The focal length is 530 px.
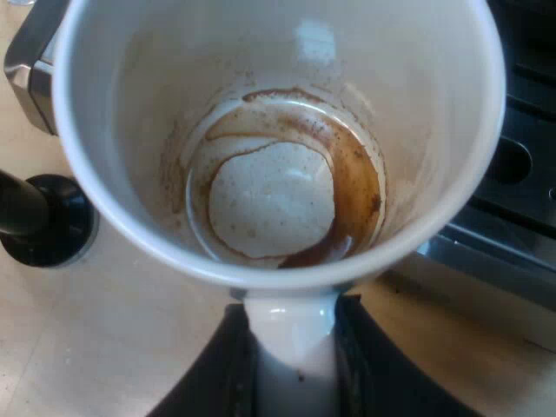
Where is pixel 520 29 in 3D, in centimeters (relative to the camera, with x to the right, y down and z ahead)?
(10.5, -8.4, 23.9)

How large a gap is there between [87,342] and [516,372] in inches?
8.39

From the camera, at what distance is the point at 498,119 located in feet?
0.306

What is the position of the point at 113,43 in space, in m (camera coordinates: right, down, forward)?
(-0.035, -0.035, 0.108)

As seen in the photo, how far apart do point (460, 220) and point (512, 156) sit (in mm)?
37

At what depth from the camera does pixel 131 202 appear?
10.7 centimetres

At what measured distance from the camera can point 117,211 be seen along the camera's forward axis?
0.282ft

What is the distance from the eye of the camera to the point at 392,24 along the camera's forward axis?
12.1 cm

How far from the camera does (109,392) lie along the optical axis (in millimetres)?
266

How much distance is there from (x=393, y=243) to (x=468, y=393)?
0.657 feet

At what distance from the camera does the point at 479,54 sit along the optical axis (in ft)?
0.322

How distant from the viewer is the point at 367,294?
0.270 meters

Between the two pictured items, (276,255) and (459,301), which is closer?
(276,255)

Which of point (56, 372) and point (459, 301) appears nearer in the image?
point (459, 301)

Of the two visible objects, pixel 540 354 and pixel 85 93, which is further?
pixel 540 354

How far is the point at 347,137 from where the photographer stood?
15.6 cm

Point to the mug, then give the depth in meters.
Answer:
(269, 200), 0.160 meters

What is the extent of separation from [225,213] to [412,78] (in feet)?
0.216

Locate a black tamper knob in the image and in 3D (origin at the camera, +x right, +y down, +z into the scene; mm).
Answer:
(43, 221), at (-119, 2, 263)
